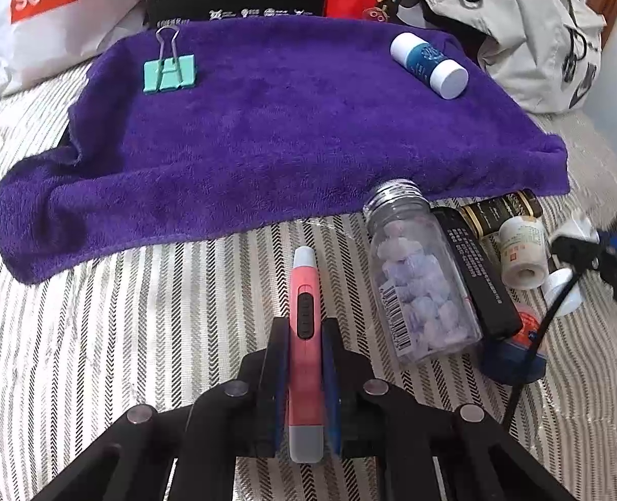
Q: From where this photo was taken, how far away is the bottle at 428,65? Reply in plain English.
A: Seen from the camera, the bottle at 428,65 lies at a depth of 22.7 cm.
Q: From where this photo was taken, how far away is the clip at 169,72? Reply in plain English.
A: Seen from the camera, the clip at 169,72 lies at a depth of 20.0 cm.
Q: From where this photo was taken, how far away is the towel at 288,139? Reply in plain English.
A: Seen from the camera, the towel at 288,139 lies at a depth of 18.4 cm.
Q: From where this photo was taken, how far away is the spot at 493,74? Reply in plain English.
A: Seen from the camera, the spot at 493,74 lies at a depth of 27.4 cm.
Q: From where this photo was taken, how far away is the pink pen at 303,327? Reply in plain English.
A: Seen from the camera, the pink pen at 303,327 lies at a depth of 11.4 cm.
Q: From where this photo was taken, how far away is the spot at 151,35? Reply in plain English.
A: Seen from the camera, the spot at 151,35 lies at a depth of 21.1 cm.
